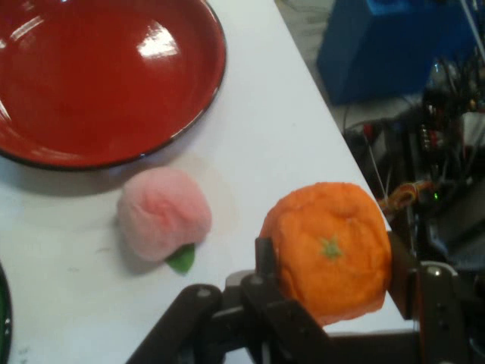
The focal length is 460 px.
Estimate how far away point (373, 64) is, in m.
1.058
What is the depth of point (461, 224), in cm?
69.4
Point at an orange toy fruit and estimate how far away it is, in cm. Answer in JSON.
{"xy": [326, 229], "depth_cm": 16.7}
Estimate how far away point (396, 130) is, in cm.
78.5
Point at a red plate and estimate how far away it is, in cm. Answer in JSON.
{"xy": [107, 79], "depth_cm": 44.2}
